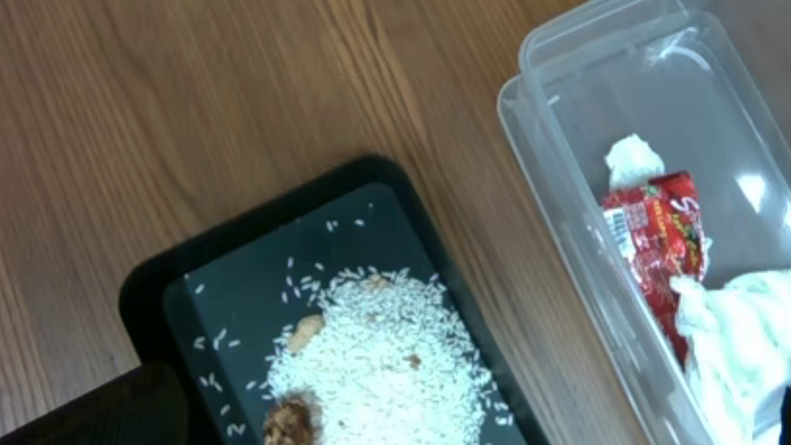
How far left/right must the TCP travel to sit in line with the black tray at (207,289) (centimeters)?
left 18.1 centimeters

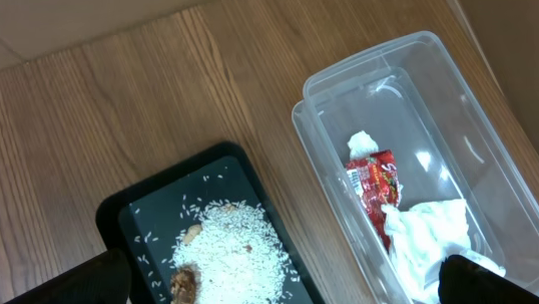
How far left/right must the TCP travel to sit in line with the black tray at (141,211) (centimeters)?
left 18.1 centimeters

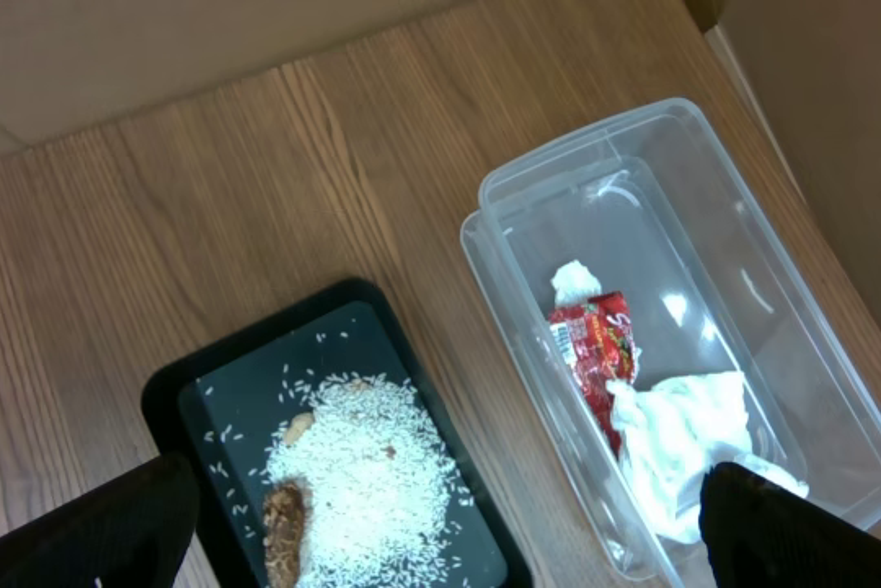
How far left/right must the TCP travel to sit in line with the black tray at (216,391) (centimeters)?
left 18.1 centimeters

